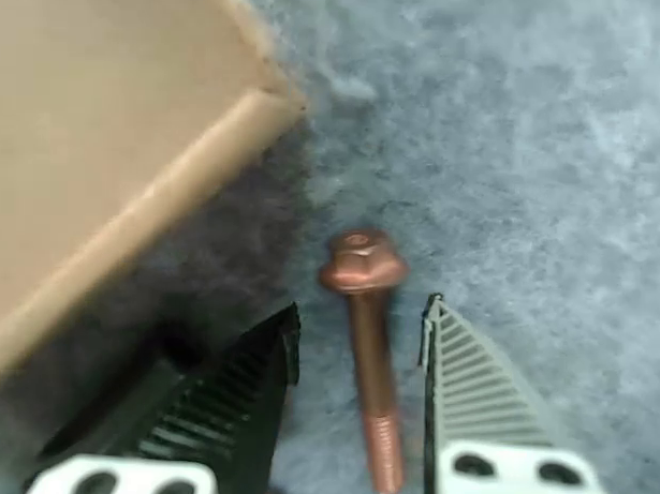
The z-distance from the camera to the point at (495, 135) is 116 mm.
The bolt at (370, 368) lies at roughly 124 mm from the camera.
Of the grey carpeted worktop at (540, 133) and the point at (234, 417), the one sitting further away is the grey carpeted worktop at (540, 133).
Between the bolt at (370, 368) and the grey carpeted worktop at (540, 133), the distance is 71 mm.
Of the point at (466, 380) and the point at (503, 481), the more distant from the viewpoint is the point at (466, 380).
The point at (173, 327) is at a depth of 131 mm.
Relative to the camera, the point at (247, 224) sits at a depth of 124 mm.
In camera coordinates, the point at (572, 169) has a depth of 118 mm.
